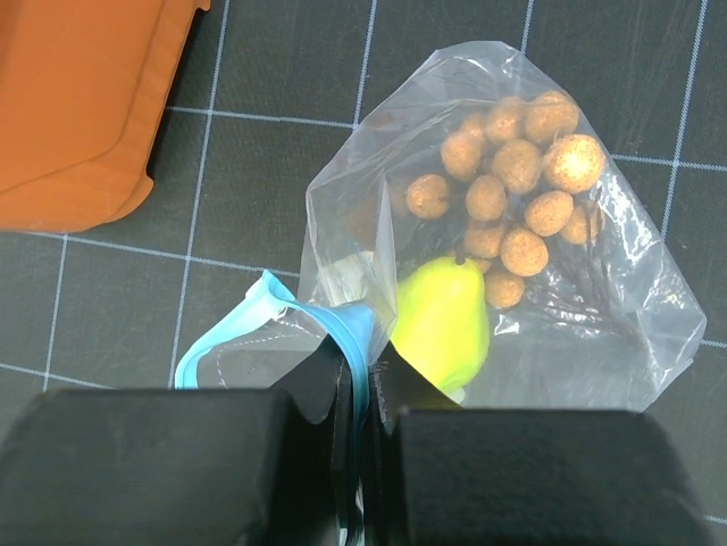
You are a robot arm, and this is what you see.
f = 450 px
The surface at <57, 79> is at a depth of 212 millimetres.
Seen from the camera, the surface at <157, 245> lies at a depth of 329 millimetres.
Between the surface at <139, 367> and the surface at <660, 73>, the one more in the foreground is the surface at <660, 73>.
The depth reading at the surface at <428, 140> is 301 millimetres.
